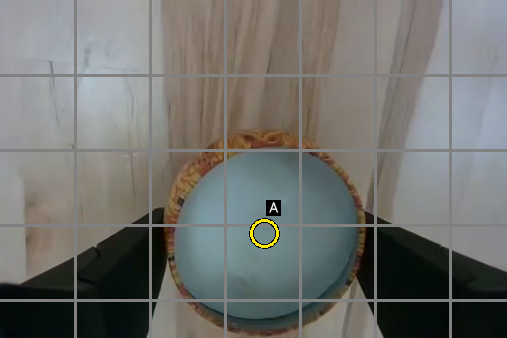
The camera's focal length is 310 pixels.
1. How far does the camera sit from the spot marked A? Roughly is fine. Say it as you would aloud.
Four inches.
